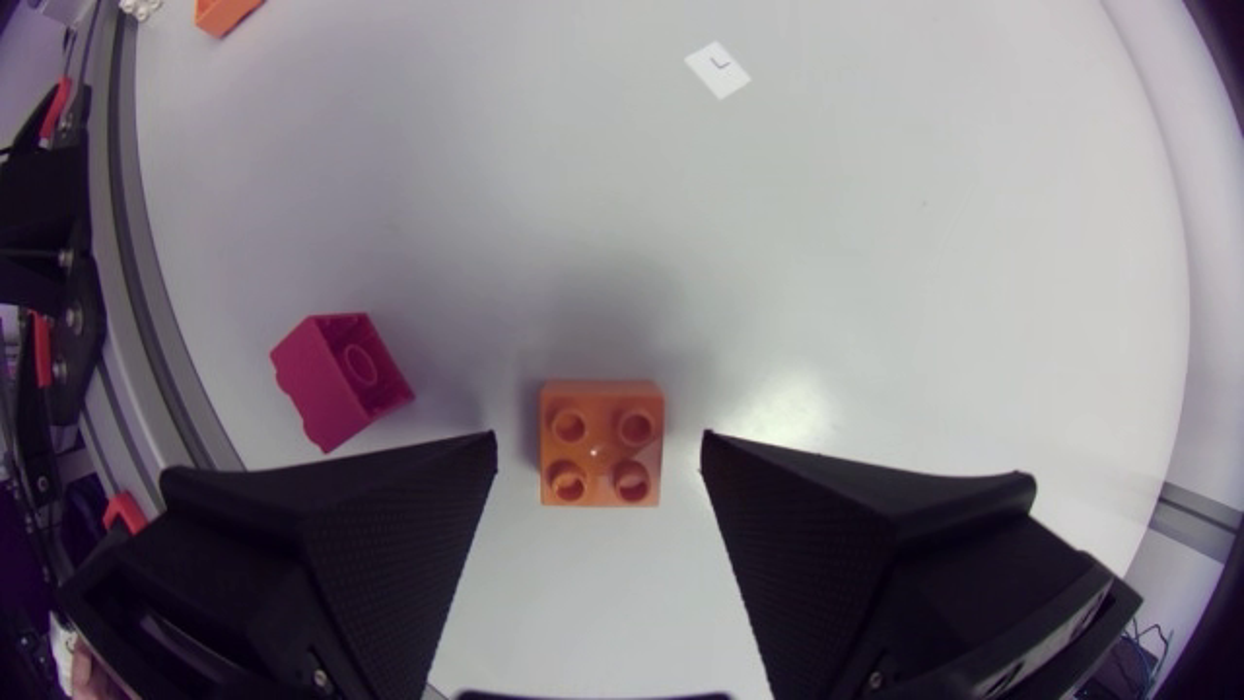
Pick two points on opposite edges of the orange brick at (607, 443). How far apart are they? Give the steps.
Actual size ~ 3.0 cm
Opposite edges: (541, 443), (661, 443)
Size in pixels = 661 - 541 = 120 px
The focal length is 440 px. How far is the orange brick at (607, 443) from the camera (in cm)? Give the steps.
Distance from the camera = focal length * actual size / size in pixels = 440 * 3.0 / 120 = 11.0 cm
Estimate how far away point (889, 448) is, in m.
0.132
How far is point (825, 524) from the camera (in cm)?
5.8
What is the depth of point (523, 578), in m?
0.130
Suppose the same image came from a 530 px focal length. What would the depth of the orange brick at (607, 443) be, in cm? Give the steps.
Distance from the camera = focal length * actual size / size in pixels = 530 * 3.0 / 120 = 13.2 cm
